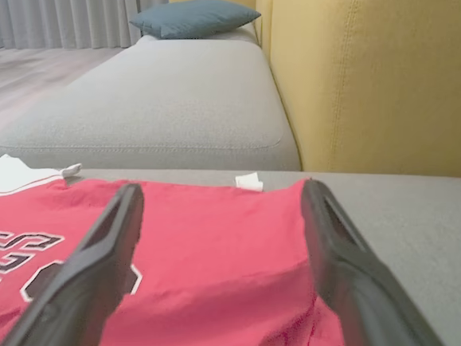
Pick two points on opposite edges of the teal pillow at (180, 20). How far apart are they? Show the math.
Physical size: about 54.0 cm
Opposite edges: (137, 27), (253, 10)
Apparent size = sqrt((253 - 137)^2 + (27 - 10)^2) = 117 px
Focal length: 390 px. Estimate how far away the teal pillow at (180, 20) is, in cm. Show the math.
Distance = focal length * physical size / apparent size = 390 * 54.0 / 117 = 180.0 cm
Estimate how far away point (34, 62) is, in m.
3.126
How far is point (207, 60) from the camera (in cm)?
114.1
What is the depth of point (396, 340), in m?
0.066
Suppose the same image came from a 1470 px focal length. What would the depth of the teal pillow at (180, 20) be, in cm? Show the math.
Distance = focal length * physical size / apparent size = 1470 * 54.0 / 117 = 678.5 cm
